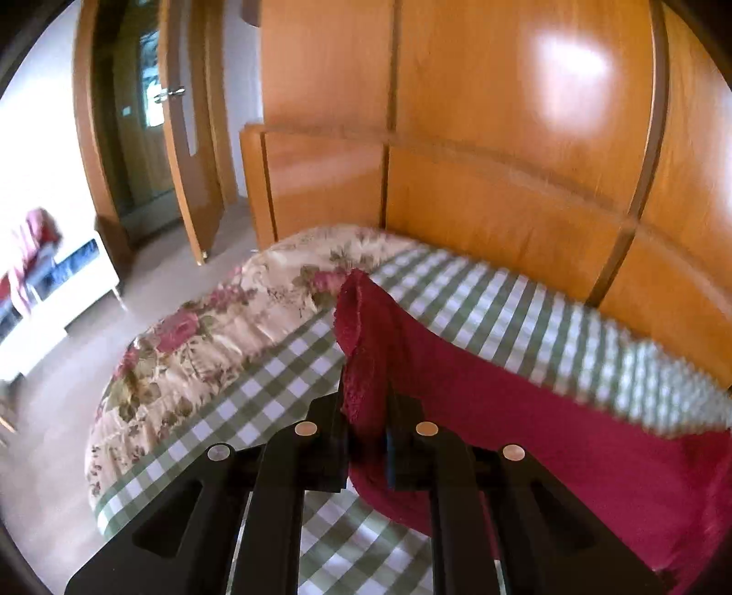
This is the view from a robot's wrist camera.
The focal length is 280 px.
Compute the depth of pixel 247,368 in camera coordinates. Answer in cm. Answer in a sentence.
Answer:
Measured from the camera, pixel 247,368 is 21.2 centimeters away.
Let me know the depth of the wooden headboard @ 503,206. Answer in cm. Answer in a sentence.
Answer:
Along the camera's viewing axis, the wooden headboard @ 503,206 is 35.6 centimeters out.
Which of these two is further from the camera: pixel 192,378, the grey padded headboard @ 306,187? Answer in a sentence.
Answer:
I don't see the grey padded headboard anywhere in the frame.
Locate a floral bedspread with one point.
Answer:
206,330
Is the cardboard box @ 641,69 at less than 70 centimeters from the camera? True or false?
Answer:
I can't answer that: there isn't a cardboard box in the photo.
